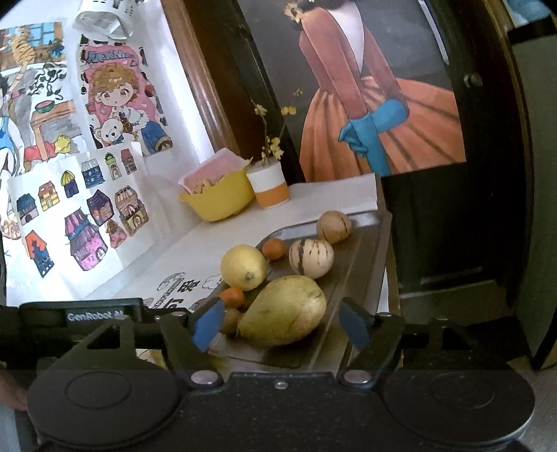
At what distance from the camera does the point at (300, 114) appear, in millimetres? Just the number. 800
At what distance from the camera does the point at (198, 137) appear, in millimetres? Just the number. 715
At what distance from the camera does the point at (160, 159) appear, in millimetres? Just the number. 604
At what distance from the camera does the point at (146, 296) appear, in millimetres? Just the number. 392
